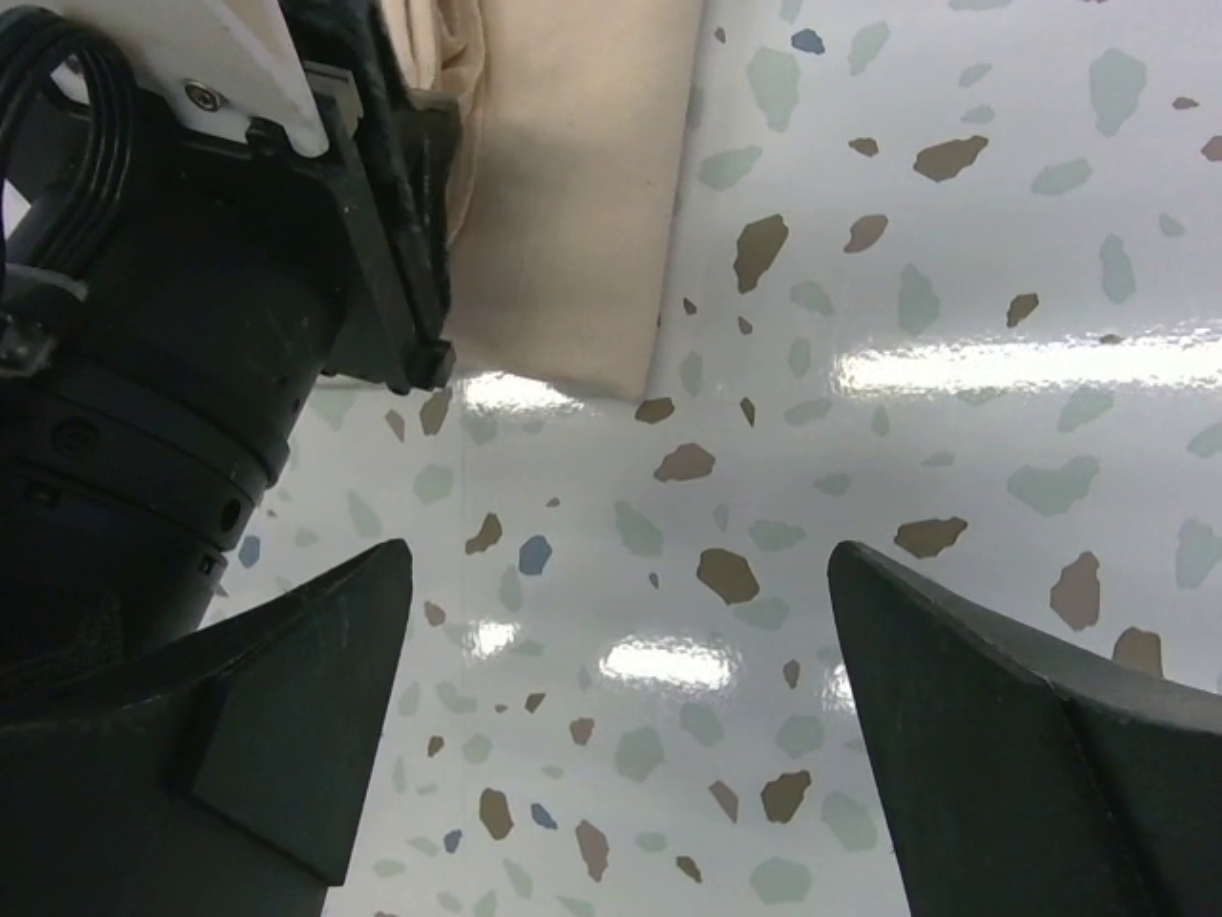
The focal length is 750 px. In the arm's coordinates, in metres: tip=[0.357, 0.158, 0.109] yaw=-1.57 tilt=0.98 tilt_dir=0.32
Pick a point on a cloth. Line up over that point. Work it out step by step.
Cloth: at (579, 104)
Spot straight below the gripper: (752, 537)
Gap right in the image ≈ -0.041 m
Gap up in the image ≈ 0.130 m
Image right, in the arm's axes = (cos(yaw), sin(yaw)) = (cos(-1.57), sin(-1.57)) = (0.001, -1.000)
Image up, in the arm's axes = (-sin(yaw), cos(yaw)) = (1.000, 0.001)
Move = gap right × image right + gap up × image up = -0.041 × (0.001, -1.000) + 0.130 × (1.000, 0.001) = (0.130, 0.041) m
Goal = tip + move = (0.357, 0.158) + (0.130, 0.041) = (0.487, 0.199) m
Distance to move = √(0.130² + 0.041²) = 0.136 m
Lined up already (within 0.02 m)? 0.136 ≥ 0.02, so no
